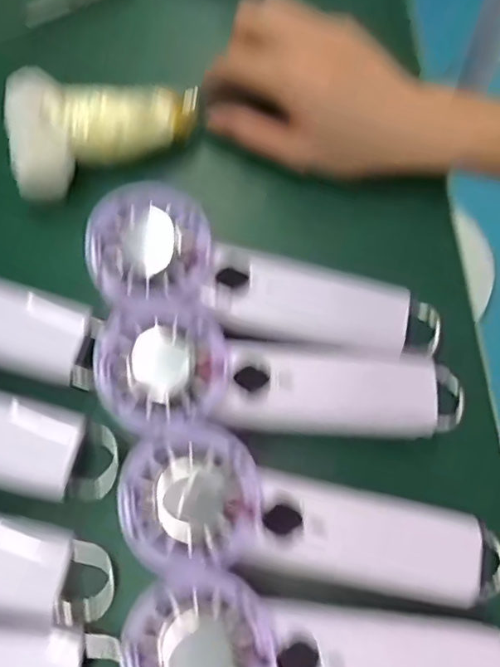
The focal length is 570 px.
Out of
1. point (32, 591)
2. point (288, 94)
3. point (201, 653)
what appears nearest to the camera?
point (201, 653)

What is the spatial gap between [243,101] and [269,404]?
0.196m

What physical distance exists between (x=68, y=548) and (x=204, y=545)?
0.088 meters

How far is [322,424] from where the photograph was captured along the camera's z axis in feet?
0.966

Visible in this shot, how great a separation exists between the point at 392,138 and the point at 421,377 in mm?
152

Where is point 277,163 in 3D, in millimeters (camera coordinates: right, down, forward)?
(19, -108, 381)

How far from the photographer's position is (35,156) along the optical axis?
1.164 ft

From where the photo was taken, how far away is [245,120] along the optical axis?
375 millimetres

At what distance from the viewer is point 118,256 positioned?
0.301 m

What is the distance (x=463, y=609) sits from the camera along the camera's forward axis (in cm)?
26.5

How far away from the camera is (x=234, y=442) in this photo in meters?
0.262

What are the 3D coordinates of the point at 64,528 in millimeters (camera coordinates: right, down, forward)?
(-96, 103, 292)

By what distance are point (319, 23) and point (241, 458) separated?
0.270m

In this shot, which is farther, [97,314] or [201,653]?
[97,314]

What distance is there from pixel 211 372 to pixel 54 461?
0.326 feet

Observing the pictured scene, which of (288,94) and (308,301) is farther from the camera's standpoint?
(288,94)

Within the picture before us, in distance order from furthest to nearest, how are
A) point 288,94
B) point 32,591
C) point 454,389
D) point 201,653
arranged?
point 288,94
point 454,389
point 32,591
point 201,653

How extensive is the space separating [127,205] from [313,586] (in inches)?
8.40

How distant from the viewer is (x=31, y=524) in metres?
0.290

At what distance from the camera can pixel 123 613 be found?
281mm

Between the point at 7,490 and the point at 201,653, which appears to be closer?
the point at 201,653

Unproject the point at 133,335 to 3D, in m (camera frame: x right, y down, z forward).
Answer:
(-0.056, 0.003, 0.282)

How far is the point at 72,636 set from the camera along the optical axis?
0.274 metres
